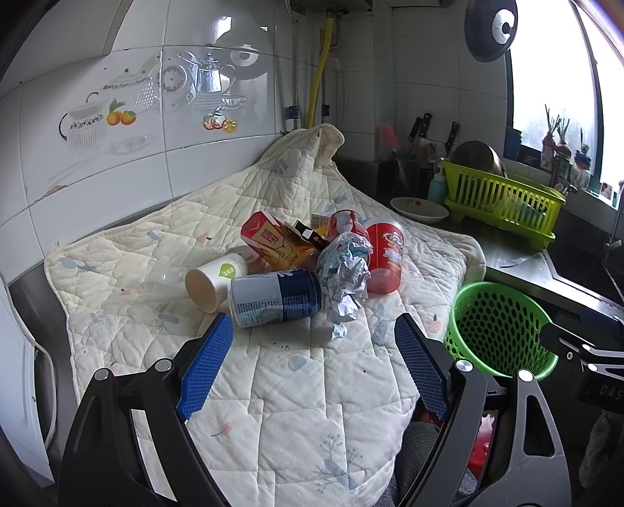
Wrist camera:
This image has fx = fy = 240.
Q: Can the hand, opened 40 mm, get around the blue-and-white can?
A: No
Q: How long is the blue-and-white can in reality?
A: About 111 mm
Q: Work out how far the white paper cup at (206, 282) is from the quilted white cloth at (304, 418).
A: About 204 mm
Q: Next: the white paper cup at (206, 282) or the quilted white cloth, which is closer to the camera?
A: The quilted white cloth
